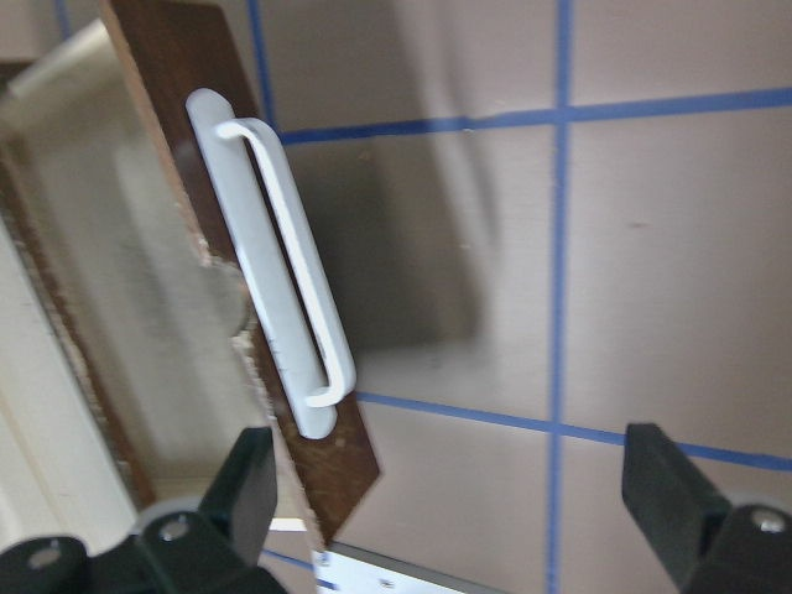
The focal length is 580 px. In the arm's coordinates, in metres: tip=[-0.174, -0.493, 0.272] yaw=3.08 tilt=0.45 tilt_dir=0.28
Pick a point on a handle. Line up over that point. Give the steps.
Handle: at (220, 135)
Where the gripper would land: (596, 225)
Error right in the image ≈ -0.171 m
Error up in the image ≈ 0.068 m
Image right, in the arm's axes = (cos(yaw), sin(yaw)) = (cos(3.08), sin(3.08)) = (-0.998, 0.062)
Image up, in the arm's axes = (-sin(yaw), cos(yaw)) = (-0.062, -0.998)
Move = error right · image right + error up · image up = -0.171 · (-0.998, 0.062) + 0.068 · (-0.062, -0.998) = (0.166, -0.078) m
New position = tip + move = (-0.174, -0.493) + (0.166, -0.078) = (-0.008, -0.571) m
Length of the move = √(0.166² + (-0.078)²) = 0.183 m
Lined up already (within 0.02 m)? 0.183 ≥ 0.02, so no
